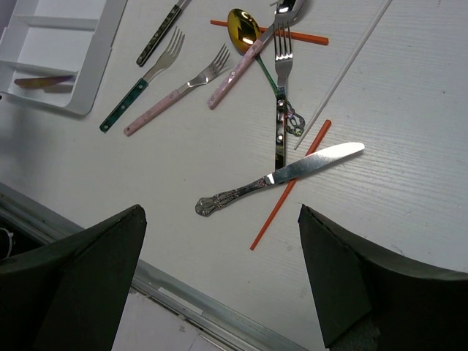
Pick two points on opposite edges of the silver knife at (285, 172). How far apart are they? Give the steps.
Actual span ≈ 22.7 cm
Edge pixels: (196, 210), (358, 142)
Span in pixels = √((358 - 196)² + (210 - 142)²) = 176 px
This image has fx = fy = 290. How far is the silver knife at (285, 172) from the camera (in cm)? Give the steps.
Depth = focal length · actual span / span in pixels = 290 · 22.7 / 176 = 37.4 cm
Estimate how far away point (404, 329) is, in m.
0.062
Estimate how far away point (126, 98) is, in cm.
47.5
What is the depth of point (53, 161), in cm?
53.5
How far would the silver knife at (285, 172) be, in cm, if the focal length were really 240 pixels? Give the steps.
Depth = focal length · actual span / span in pixels = 240 · 22.7 / 176 = 31.0 cm
